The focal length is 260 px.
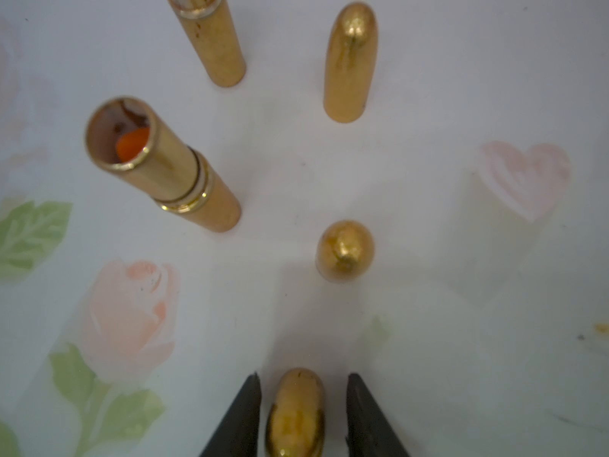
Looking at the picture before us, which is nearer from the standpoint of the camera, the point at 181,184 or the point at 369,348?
the point at 181,184

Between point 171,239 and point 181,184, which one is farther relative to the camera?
point 171,239

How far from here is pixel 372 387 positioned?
9.7 cm

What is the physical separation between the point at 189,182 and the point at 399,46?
4.45 inches

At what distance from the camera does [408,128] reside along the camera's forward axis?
0.376 feet

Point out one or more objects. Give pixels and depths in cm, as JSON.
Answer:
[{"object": "rounded gold cap", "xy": [295, 411], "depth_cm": 7.4}]

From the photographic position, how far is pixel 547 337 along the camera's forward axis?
0.097 meters

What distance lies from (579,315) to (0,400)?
9.30 inches

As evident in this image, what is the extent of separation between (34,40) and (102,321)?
0.139 m

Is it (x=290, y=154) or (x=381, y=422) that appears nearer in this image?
(x=381, y=422)

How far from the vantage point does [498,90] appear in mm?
116

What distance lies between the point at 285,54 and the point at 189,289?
0.110m

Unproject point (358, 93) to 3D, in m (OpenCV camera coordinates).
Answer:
(0.021, -0.050, 0.104)

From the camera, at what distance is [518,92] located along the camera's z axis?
0.377ft

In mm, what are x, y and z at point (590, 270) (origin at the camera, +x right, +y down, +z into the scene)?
(112, 15, 101)

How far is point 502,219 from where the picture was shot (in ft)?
0.347

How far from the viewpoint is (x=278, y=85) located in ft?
0.399

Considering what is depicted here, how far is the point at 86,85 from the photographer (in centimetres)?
12.7
